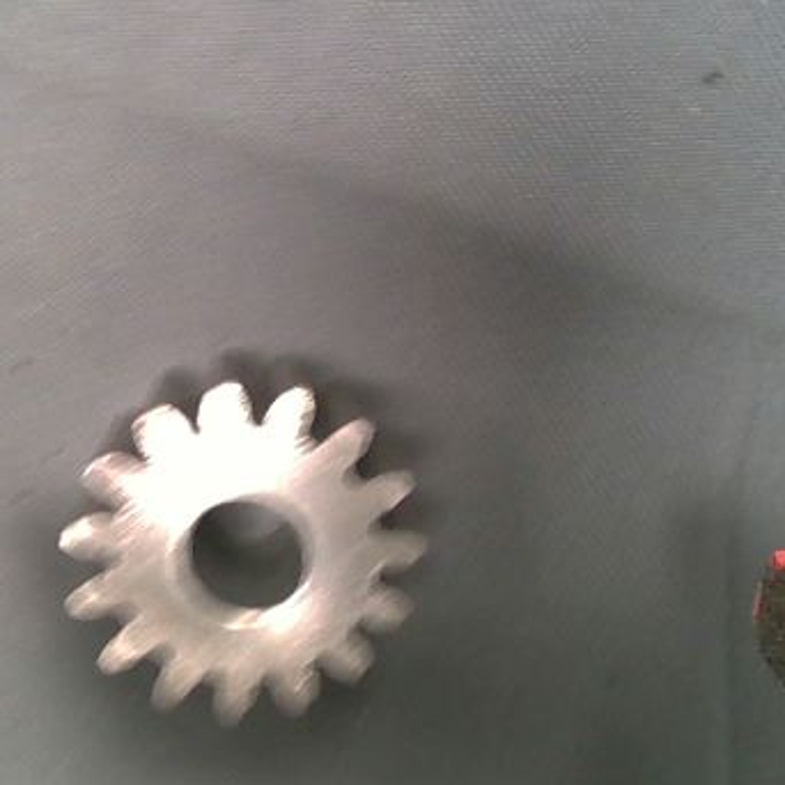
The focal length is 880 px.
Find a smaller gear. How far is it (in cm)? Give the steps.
Pixel: (232, 457)
Opposite edges: (102, 566), (415, 533)
Apparent span = sqrt((415 - 102)^2 + (566 - 533)^2) = 315 px
Actual span ≈ 3.9 cm
Depth = focal length * actual span / apparent span = 880 * 3.9 / 315 = 10.9 cm
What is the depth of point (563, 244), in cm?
12.4
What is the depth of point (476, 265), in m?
0.12
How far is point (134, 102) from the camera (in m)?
0.12
